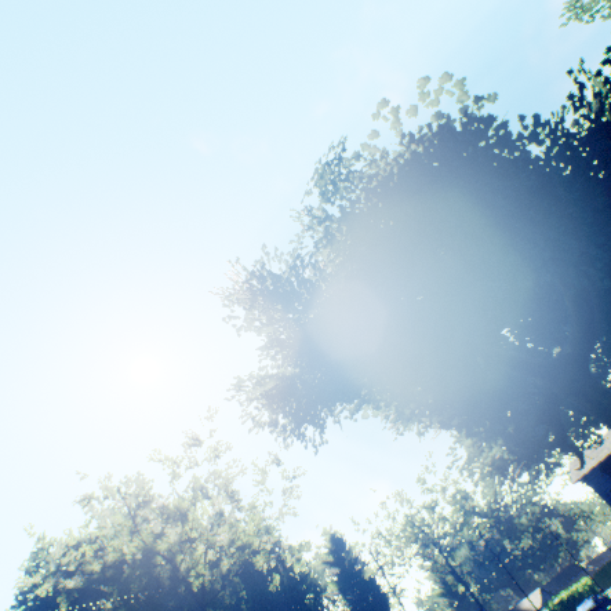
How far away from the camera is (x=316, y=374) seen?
24281mm

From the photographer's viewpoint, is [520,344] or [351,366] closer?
[351,366]

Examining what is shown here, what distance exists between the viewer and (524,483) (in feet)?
107

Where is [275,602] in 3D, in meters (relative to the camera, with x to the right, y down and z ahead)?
(-3.65, 35.78, 51.04)

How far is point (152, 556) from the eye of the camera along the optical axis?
28.5 m

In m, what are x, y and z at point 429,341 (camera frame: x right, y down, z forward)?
(6.25, 1.86, 22.16)

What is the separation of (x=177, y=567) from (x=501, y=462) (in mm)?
23067

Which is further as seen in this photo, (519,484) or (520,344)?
(519,484)

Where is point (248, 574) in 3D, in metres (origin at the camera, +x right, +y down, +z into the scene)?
(-7.01, 33.47, 52.82)

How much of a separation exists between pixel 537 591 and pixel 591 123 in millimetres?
87461

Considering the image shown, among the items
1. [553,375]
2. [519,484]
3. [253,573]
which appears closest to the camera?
[553,375]

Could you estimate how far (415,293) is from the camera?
70.0 feet

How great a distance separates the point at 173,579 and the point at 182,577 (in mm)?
1807

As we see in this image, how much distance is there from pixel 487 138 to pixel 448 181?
436 cm

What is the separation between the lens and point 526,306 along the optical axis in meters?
26.2

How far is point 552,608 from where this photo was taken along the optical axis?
183 feet

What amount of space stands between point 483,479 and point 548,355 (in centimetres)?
941

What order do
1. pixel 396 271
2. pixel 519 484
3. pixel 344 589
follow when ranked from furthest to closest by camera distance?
pixel 344 589 → pixel 519 484 → pixel 396 271

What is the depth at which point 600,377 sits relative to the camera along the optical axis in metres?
29.8

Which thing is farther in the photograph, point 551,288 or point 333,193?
point 551,288

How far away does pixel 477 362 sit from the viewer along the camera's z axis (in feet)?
87.6

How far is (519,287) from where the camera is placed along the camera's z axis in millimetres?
26324

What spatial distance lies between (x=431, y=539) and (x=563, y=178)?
217 ft
